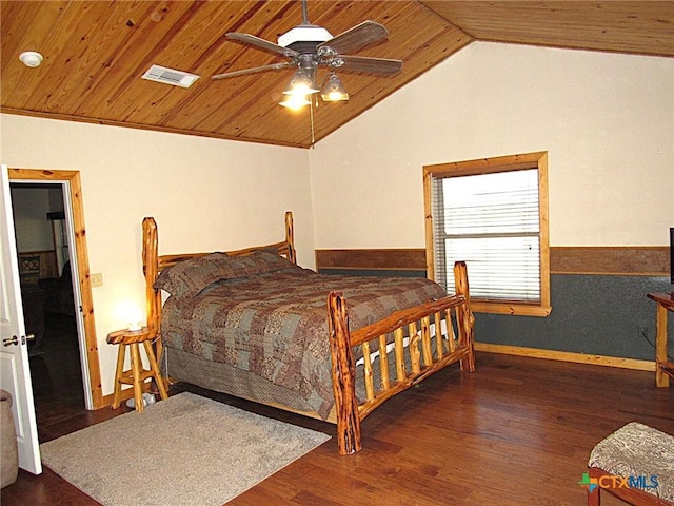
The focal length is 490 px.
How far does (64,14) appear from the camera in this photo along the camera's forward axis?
2930 mm

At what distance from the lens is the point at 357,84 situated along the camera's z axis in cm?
519

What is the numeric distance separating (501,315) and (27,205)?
28.0ft

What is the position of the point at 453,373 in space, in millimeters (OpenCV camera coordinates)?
(1088, 1127, 4609)

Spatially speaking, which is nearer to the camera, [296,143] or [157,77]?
[157,77]

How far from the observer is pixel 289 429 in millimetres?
3576

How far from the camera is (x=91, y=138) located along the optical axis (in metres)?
4.22

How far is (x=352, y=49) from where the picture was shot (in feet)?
8.64

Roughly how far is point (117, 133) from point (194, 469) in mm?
2969

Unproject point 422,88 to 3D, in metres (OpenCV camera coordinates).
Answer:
(0.96, -1.83, 5.49)

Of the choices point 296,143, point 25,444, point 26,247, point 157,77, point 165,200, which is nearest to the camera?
point 25,444

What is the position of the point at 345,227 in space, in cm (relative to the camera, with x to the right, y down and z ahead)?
(11, -33, 627)

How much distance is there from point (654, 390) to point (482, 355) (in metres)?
1.59

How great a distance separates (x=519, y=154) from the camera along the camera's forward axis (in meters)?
4.93

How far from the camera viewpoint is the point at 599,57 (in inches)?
174

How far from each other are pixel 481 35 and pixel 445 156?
48.9 inches

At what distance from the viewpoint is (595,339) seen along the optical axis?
4.68 metres

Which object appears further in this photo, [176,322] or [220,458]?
[176,322]

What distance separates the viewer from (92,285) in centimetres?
420

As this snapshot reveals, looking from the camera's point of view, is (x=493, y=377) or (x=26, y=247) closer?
(x=493, y=377)

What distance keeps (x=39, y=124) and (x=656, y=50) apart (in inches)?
196

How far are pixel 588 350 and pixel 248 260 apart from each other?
347 cm

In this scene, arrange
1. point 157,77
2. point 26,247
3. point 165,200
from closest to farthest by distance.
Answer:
point 157,77 < point 165,200 < point 26,247
